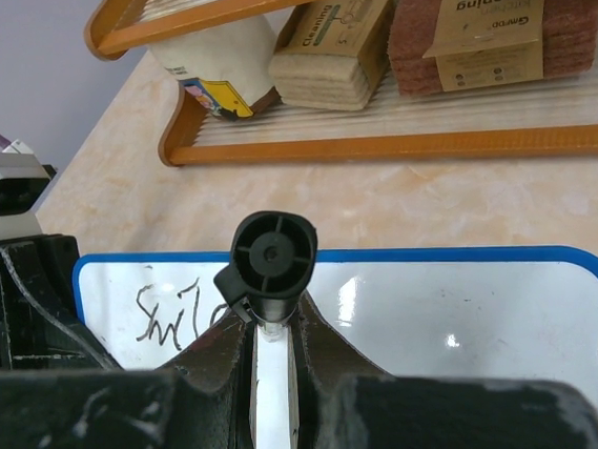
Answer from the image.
- 3D dist pixel column 348, row 239 to pixel column 445, row 131: 12.9 cm
- pixel column 73, row 25 rearward offset from pixel column 457, row 223: 33.9 cm
- distance camera to pixel column 363, row 257: 18.8 cm
- distance camera to pixel column 324, row 156: 39.9 cm
- pixel column 445, row 131 depth (from camera): 37.1 cm
- pixel column 348, row 239 z-depth: 36.7 cm
- measured distance pixel column 363, row 257 to pixel column 73, row 25: 71.3 cm
- distance from camera to pixel column 406, row 5: 36.8 cm
